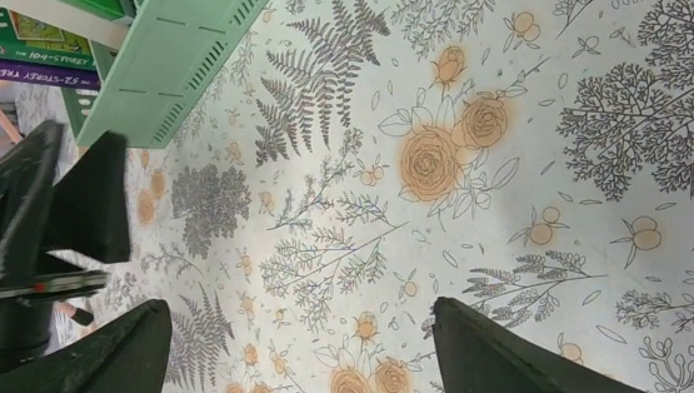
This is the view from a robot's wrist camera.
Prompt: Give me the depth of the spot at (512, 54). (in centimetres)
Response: 29.0 centimetres

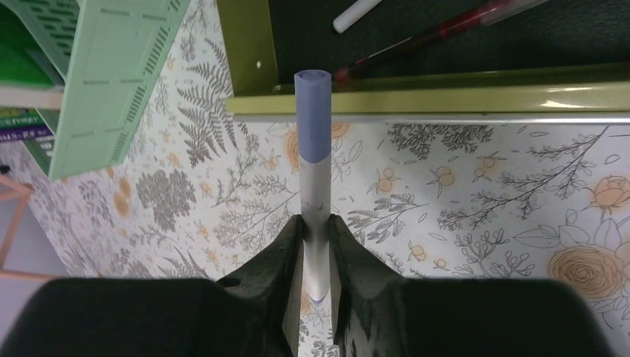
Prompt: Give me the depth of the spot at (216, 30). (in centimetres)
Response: 30.1 centimetres

